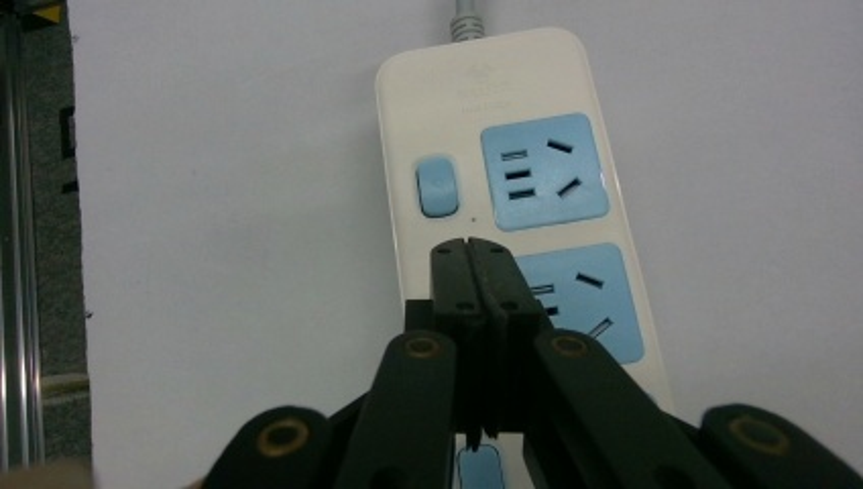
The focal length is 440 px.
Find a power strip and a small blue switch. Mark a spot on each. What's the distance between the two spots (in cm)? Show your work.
Power strip: pixel (501, 176), depth ~ 13.6 cm
Small blue switch: pixel (436, 174), depth ~ 13.7 cm
Difference across the image ~ 2.0 cm
Depth difference = 13.7 - 13.6 = 0.1 cm
Straight-line distance = sqrt(difference across the image**2 + depth difference**2) = sqrt(2.0**2 + 0.1**2) = 2.0 cm
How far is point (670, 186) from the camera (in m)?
0.161
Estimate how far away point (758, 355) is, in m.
0.147
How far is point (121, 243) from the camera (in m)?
0.174
